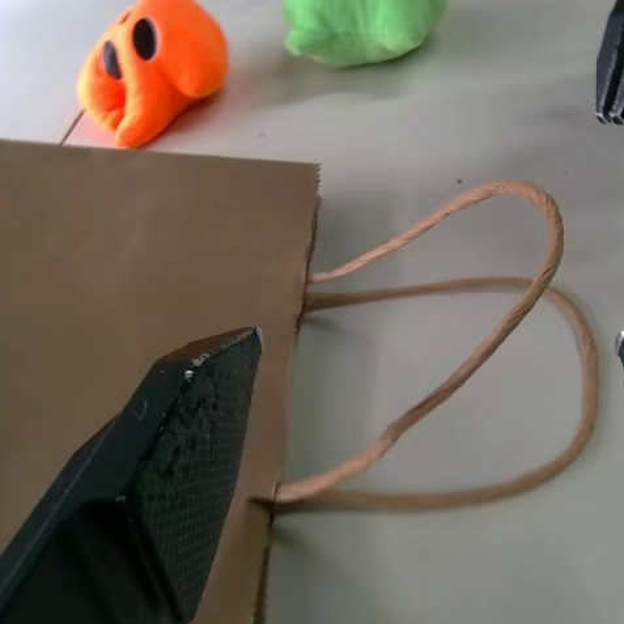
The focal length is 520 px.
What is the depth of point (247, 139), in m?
0.26
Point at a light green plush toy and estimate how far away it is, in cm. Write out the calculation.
Pixel: (342, 33)
Endpoints: (288, 34), (428, 34)
Size in pixels = 428 − 288 = 140 px
Actual size ≈ 7.4 cm
Depth = focal length × actual size / size in pixels = 520 × 7.4 / 140 = 27.5 cm
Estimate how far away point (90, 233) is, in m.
0.18
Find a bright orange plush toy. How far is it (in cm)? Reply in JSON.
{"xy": [158, 59], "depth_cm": 26.2}
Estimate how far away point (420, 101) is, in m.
0.26
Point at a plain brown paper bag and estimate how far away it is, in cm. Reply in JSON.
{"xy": [113, 258], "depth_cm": 17.7}
